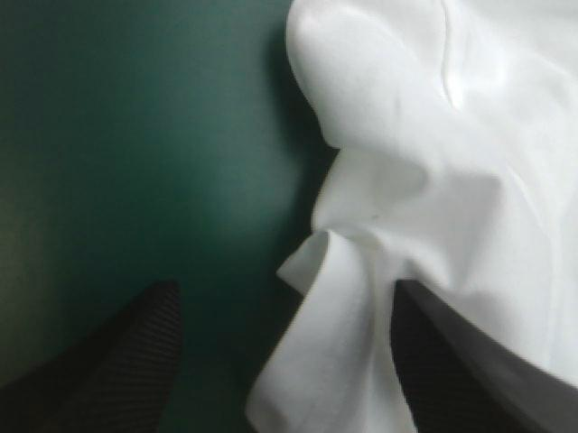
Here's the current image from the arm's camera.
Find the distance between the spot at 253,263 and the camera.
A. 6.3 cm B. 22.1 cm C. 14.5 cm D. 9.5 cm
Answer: C
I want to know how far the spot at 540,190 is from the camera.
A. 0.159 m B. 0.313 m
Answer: A
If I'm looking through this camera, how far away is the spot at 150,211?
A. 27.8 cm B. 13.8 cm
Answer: B
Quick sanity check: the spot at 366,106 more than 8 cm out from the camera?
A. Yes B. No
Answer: A
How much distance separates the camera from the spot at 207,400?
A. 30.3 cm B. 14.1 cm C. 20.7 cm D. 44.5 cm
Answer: B
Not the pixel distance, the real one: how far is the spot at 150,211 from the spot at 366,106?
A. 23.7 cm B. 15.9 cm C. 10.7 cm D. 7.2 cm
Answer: D
